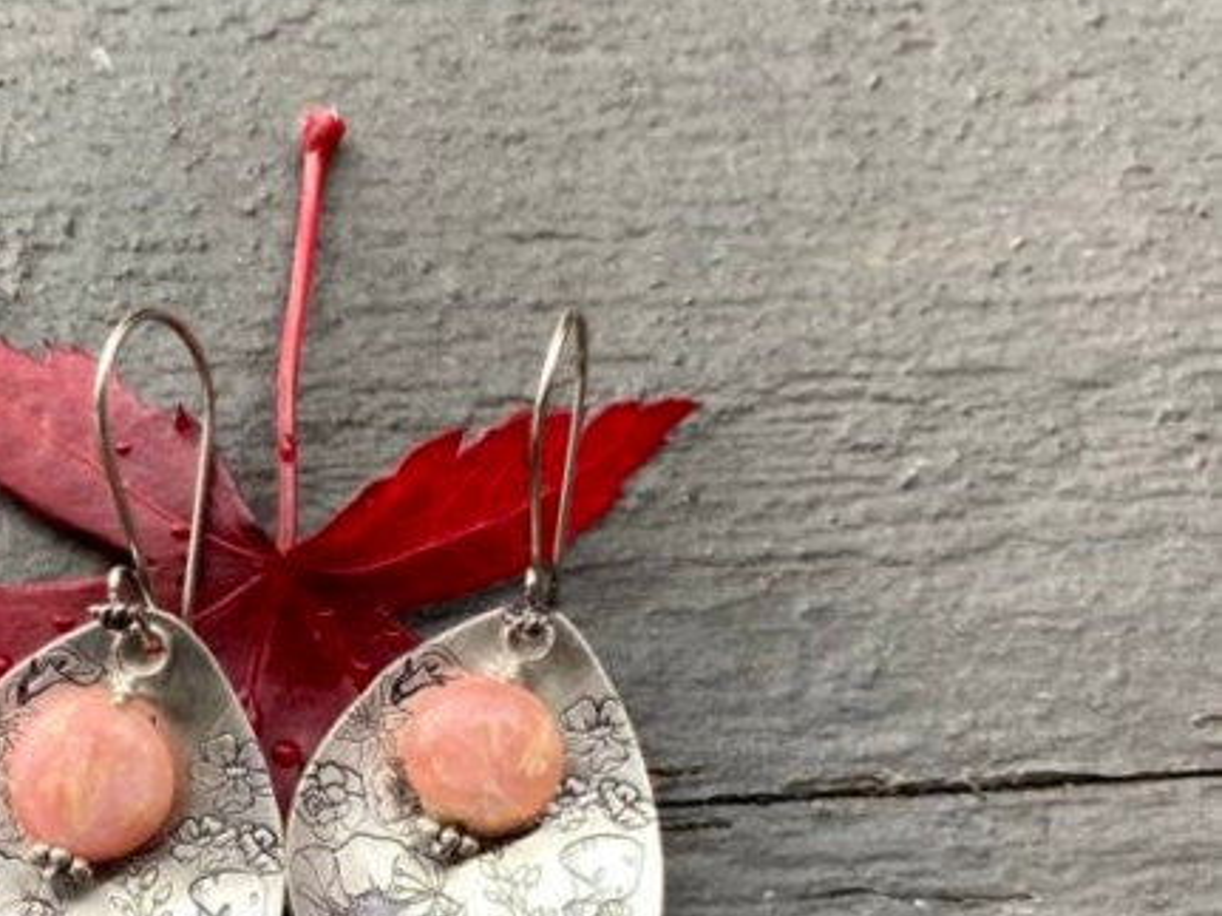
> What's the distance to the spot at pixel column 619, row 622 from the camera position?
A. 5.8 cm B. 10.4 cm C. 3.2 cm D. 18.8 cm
D
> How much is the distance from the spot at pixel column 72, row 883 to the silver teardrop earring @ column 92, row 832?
0.4 cm.
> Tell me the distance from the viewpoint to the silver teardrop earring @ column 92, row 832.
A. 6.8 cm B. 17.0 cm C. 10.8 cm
B
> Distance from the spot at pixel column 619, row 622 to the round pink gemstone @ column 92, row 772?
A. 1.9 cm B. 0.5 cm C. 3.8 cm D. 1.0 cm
C
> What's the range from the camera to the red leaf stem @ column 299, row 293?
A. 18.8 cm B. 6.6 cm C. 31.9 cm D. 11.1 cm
A
